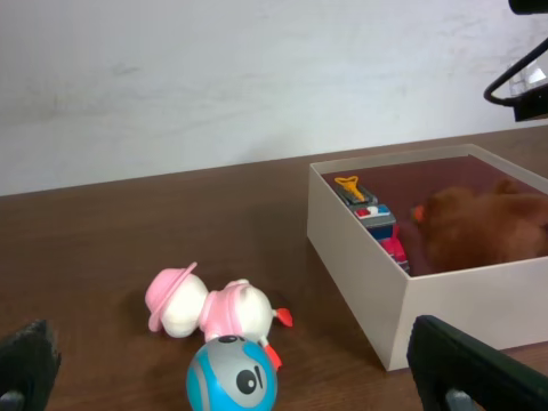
Using clock directions with 12 straight ahead, is the box seen at (521, 303) nearer 9 o'clock or 3 o'clock for someone behind the camera facing the same way?
Answer:
3 o'clock
If the camera pans left, does the box seen at (521, 303) leave the frame later or earlier than whatever is at the centre right now?
Answer:
earlier
